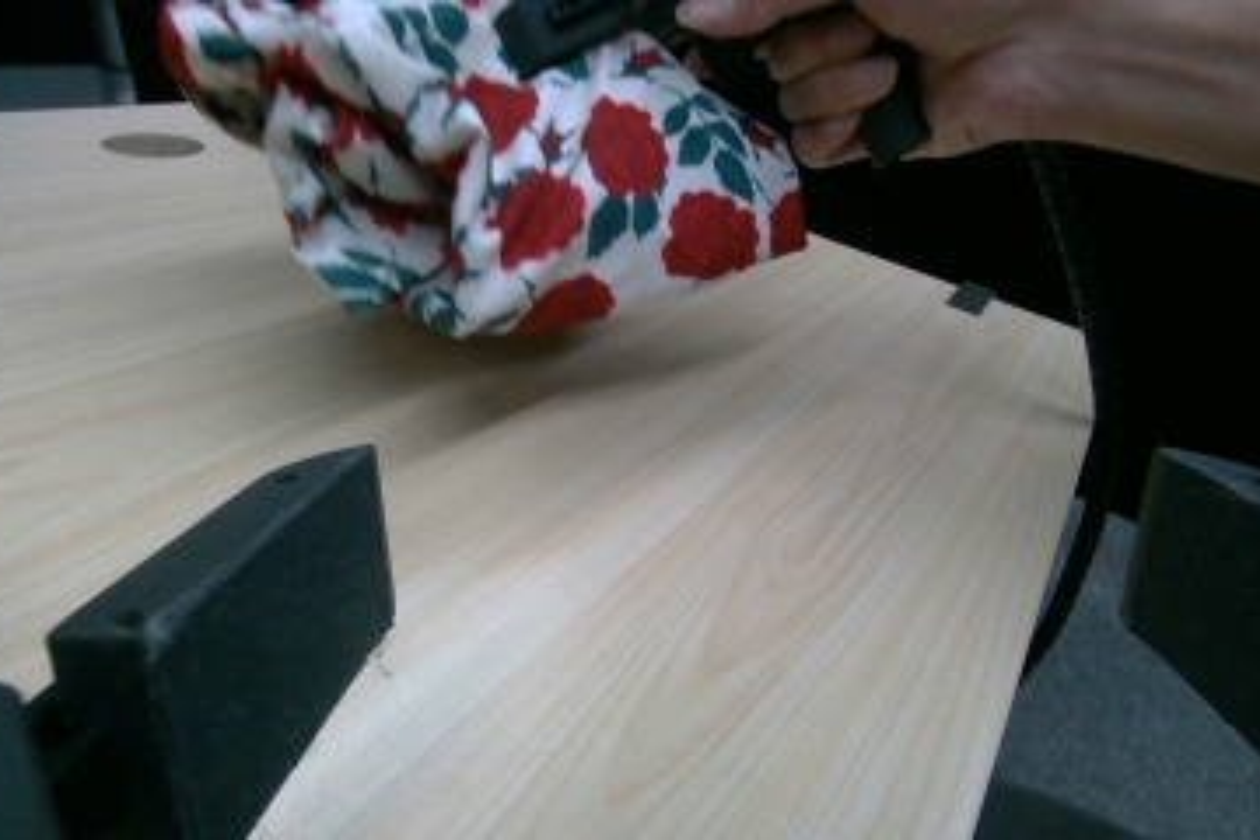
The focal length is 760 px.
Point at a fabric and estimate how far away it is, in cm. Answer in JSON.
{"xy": [512, 204], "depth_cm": 23.4}
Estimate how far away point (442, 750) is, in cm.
16.3
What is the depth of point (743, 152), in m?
0.278
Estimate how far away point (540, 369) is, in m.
0.306
